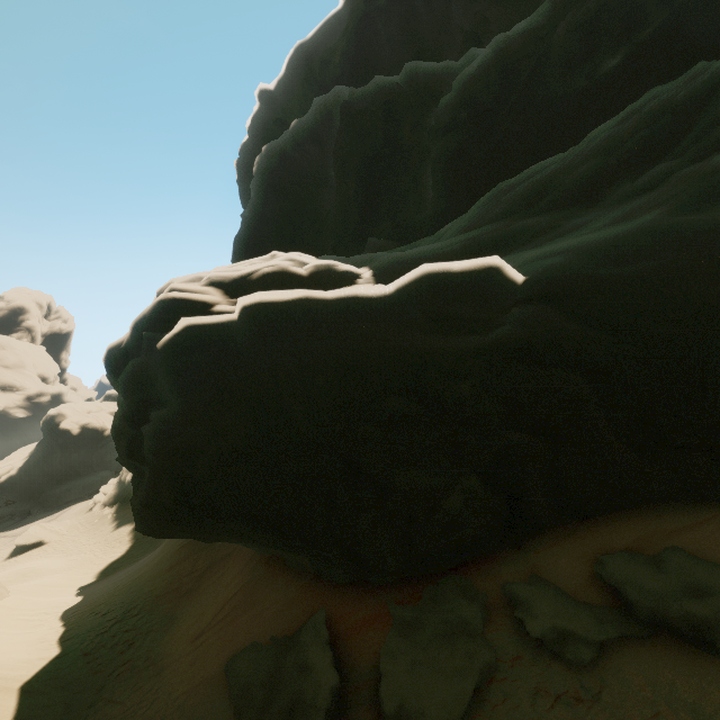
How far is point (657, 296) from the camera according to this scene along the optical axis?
20.0 feet

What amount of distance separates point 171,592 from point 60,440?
4336cm

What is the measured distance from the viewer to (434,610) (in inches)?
326

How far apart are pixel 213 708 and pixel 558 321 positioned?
11.4m

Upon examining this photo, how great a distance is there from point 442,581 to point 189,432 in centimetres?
697

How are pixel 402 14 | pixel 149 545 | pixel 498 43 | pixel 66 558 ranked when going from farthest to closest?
1. pixel 402 14
2. pixel 66 558
3. pixel 149 545
4. pixel 498 43

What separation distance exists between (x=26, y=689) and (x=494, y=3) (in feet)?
203

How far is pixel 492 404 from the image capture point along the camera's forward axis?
7879mm

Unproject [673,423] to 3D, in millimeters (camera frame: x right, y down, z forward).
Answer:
(6153, 1248, 7070)

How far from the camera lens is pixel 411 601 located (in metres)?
8.60

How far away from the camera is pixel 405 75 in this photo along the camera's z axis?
2509 cm

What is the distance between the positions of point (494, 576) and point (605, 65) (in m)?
21.7

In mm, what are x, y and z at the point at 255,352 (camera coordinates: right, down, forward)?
(-2265, -159, 7836)

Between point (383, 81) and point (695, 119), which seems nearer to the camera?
point (695, 119)

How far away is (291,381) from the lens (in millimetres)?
7543

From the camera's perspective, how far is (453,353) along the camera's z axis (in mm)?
7441

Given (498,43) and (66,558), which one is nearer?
(498,43)

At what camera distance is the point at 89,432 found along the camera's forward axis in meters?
45.4

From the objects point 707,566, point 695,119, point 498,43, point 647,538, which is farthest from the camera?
point 498,43

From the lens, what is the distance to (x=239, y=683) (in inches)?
332

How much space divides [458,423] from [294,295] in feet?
14.9

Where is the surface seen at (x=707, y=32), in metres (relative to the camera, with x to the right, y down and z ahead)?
(12.77, -12.06, 13.24)

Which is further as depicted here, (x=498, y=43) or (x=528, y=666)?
(x=498, y=43)
